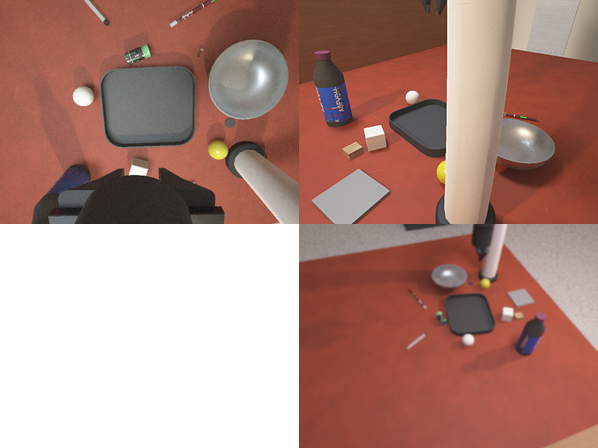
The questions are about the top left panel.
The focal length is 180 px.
Say the depth of the bottle seen at (64, 183). -> Roughly 14.3 inches.
Work out how far the cube seen at (139, 167) is from the camera's viewpoint. -> Roughly 15.6 inches.
Give me the difference in range between the spot at pixel (114, 153) and the battery seen at (137, 54), the first being farther. -> Roughly 3.0 inches.
How far back from the lens is the ball seen at (83, 96)? -> Roughly 14.1 inches.
What depth would a depth sensor at the camera report for the tray seen at (148, 106)? -> Roughly 15.8 inches.
Find out if the bowl seen at (247, 79) is farther than 30 inches from the camera
True or false? -> False.
